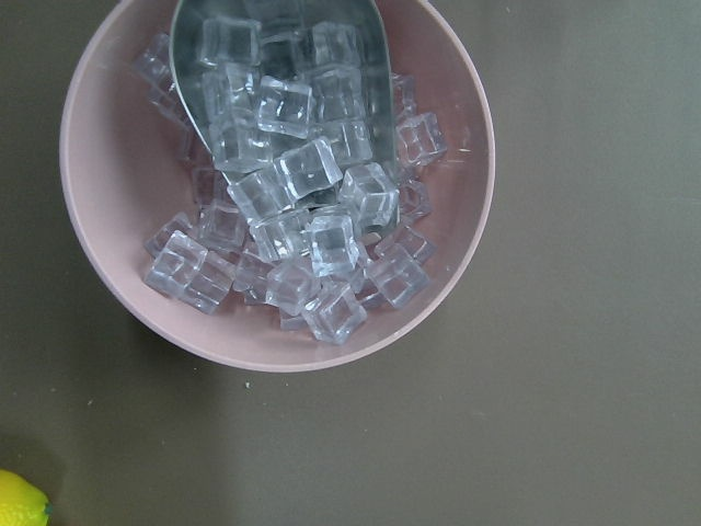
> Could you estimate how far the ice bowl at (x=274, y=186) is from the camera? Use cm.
~24.4 centimeters
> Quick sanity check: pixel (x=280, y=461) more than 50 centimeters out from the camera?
nope
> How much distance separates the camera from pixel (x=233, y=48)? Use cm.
~24.0 centimeters
